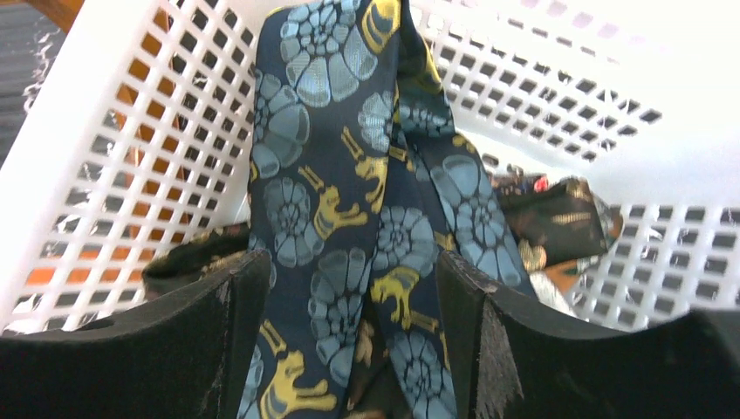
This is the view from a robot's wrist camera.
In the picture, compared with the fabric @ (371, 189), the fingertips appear lower.
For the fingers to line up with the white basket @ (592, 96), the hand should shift 11 centimeters to the right.
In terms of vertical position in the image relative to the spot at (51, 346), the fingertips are further up.
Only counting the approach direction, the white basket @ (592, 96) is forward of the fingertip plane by 7 centimeters.
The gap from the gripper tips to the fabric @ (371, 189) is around 3 centimeters.
